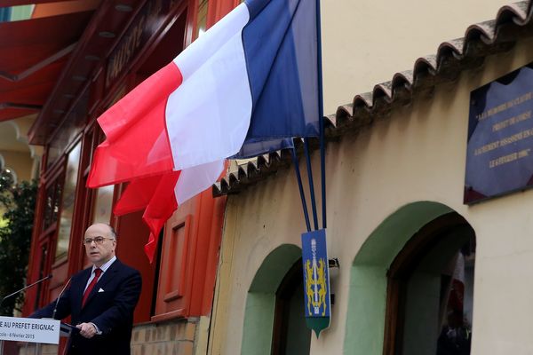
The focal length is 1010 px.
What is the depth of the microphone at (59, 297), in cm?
699.6
